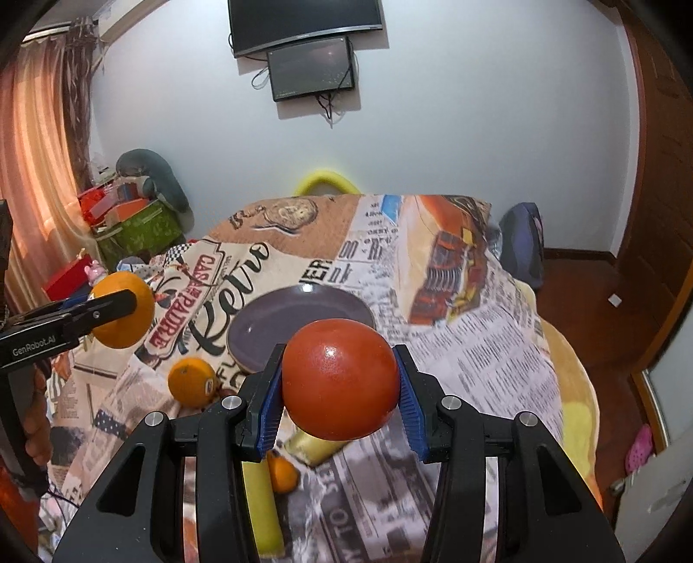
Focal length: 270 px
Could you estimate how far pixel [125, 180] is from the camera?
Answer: 1.147 m
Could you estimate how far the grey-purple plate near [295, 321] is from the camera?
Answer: 0.372 m
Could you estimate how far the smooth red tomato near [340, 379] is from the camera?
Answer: 0.083 m
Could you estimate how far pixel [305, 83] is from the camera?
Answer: 0.952 m
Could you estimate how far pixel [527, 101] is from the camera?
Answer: 0.859 m
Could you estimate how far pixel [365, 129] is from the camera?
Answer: 1.129 m
